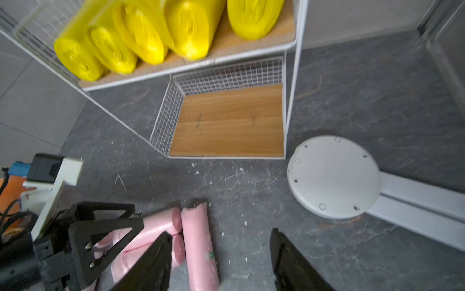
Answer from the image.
Query: What sign is the white round disc's horizontal offset from centre if rightward counts as positive, negative or positive?
a) negative b) positive
Result: b
Query: If you slide a card upward over the picture from the bottom, which of the yellow roll at <252, 15> or the white round disc disappears sooner?
a) the yellow roll b) the white round disc
Result: b
Query: Moving at the same steady speed straight from the camera, which could the gripper reach first, the yellow roll at <252, 15> or the white round disc?
a) the white round disc b) the yellow roll
Result: b
Query: Which statement about distance from the camera is false: the yellow roll at <252, 15> is nearer or the pale pink roll at <204, 281> is nearer?
a) the pale pink roll is nearer b) the yellow roll is nearer
Result: a
Query: Camera's view: is leftward or rightward the way to push the white round disc so it ends up touching the yellow roll at <252, 15>?
a) rightward b) leftward
Result: b
Query: If you convert top-origin pixel y to y-up coordinates using y' = height - y, which has the larger y', the yellow roll at <252, 15> or the white round disc?
a) the yellow roll b) the white round disc
Result: a
